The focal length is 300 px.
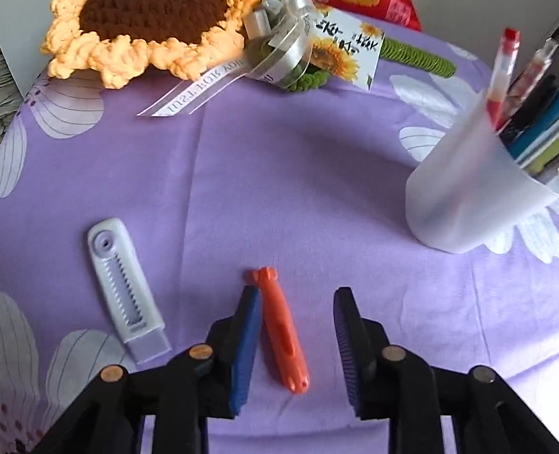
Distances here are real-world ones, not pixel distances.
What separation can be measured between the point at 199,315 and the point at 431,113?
264 mm

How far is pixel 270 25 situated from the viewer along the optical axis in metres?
0.205

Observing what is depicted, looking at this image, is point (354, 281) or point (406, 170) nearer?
point (354, 281)

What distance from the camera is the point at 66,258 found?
145mm

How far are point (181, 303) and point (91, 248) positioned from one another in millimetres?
58

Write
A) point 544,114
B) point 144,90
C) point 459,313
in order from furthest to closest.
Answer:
point 144,90, point 459,313, point 544,114

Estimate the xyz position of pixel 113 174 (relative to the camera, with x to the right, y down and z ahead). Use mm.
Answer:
(-108, -33, 172)

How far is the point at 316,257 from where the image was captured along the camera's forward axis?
0.565 ft

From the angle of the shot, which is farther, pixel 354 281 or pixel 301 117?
pixel 301 117

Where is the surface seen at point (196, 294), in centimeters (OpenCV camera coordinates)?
(-4.4, 3.6, 15.2)

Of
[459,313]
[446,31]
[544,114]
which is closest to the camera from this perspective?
[544,114]

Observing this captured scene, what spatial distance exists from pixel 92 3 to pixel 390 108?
27.6 centimetres

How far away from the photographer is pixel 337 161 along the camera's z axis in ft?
0.668

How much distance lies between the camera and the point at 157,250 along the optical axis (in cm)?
15.9

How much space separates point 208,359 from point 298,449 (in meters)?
0.095

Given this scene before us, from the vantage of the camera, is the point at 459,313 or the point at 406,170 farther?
the point at 406,170

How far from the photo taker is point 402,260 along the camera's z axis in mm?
181

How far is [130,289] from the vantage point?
13.5cm

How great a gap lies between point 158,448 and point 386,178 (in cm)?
20.6

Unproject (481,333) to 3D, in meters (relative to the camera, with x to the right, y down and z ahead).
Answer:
(0.139, 0.076, 0.167)

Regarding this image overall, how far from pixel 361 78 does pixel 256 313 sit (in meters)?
0.198

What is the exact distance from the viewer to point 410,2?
32.5 centimetres

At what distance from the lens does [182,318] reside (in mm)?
146
